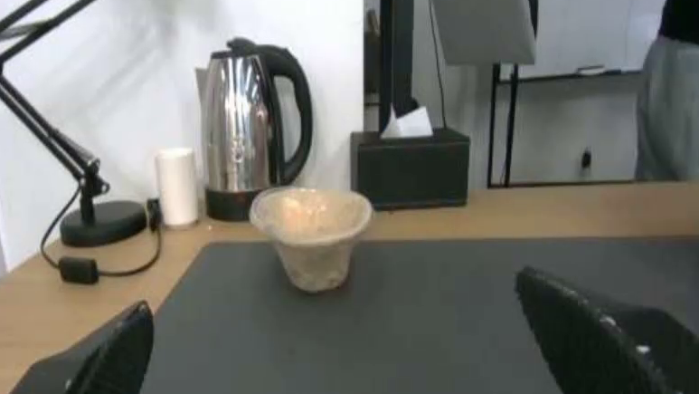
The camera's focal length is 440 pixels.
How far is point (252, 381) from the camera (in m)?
0.37
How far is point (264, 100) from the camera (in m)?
0.76
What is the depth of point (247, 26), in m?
0.84
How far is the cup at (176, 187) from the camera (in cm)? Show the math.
Real size ≈ 6.3 cm
Edges: (158, 189), (196, 185)
Size in pixels = √((196 - 158)² + (189 - 185)²) = 38 px
Distance = focal length × real size / size in pixels = 440 × 6.3 / 38 = 72.9 cm
